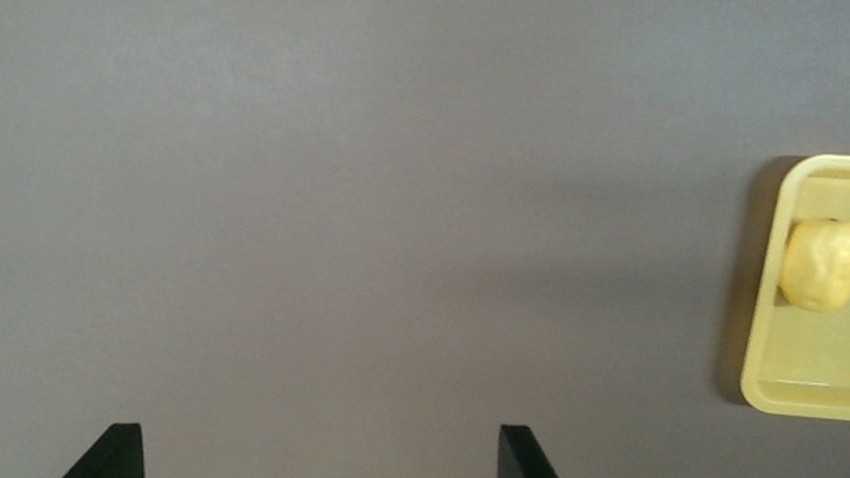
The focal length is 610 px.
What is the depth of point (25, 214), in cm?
66.9
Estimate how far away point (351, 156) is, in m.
0.62
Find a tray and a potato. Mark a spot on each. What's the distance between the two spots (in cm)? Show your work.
Tray: at (774, 355), depth: about 61.4 cm
Potato: at (816, 267), depth: about 56.1 cm
Gap in the image plane: about 9.4 cm
Depth gap = 61.4 - 56.1 = 5.3 cm
Distance = sqrt(gap in the image plane^2 + depth gap^2) = sqrt(9.4^2 + 5.3^2) = 10.8 cm
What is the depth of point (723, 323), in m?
0.61
